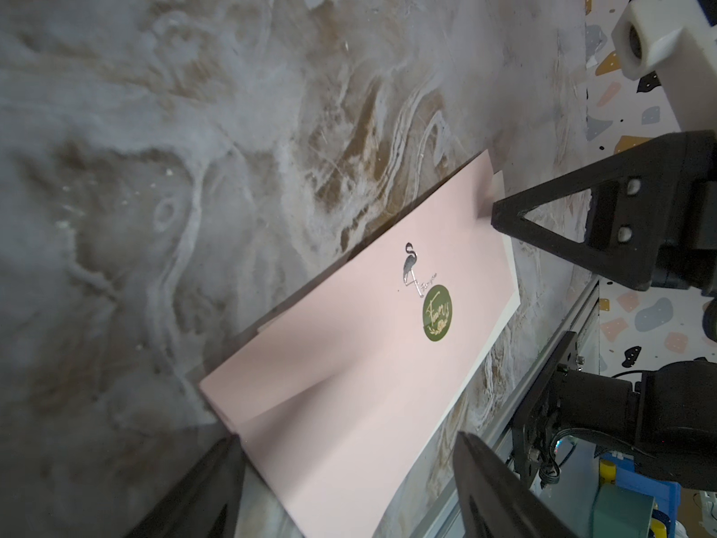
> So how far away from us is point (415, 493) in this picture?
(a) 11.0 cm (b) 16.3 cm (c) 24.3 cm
b
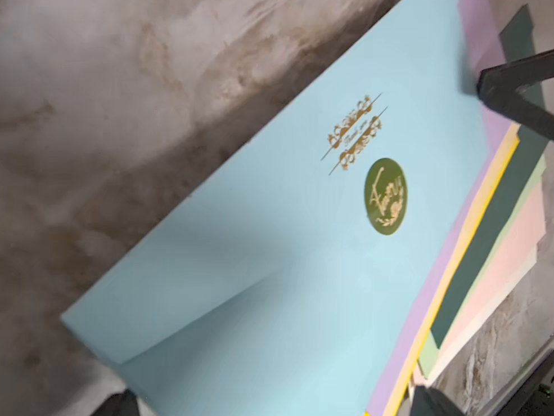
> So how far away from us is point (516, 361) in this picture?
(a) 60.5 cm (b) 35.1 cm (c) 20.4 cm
b
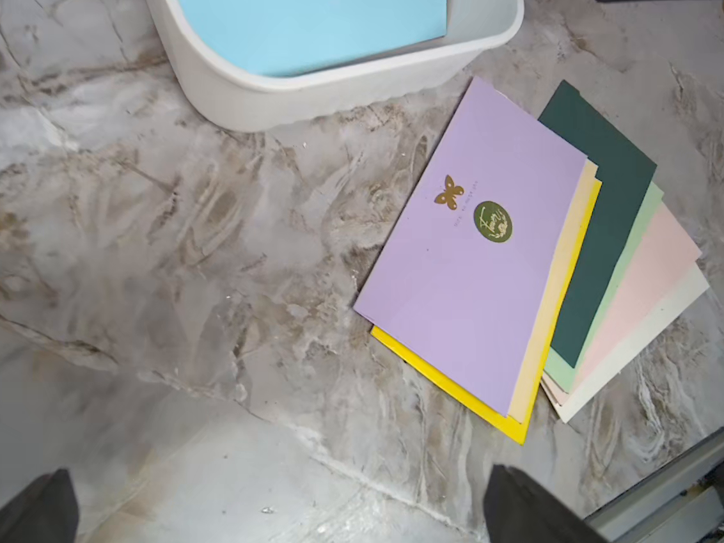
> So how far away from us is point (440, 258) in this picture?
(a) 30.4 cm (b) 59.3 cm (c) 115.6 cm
a
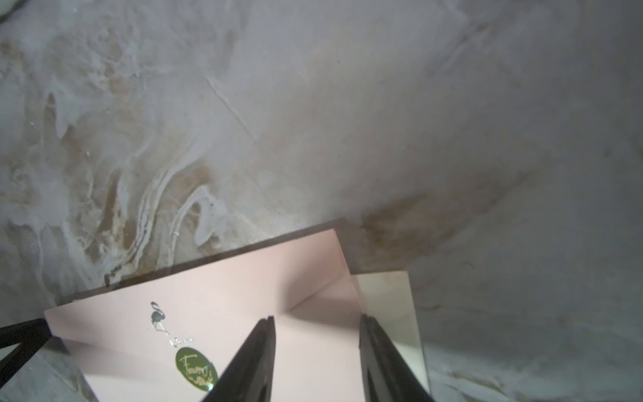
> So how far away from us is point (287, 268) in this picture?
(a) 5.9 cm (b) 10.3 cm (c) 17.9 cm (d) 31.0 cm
b
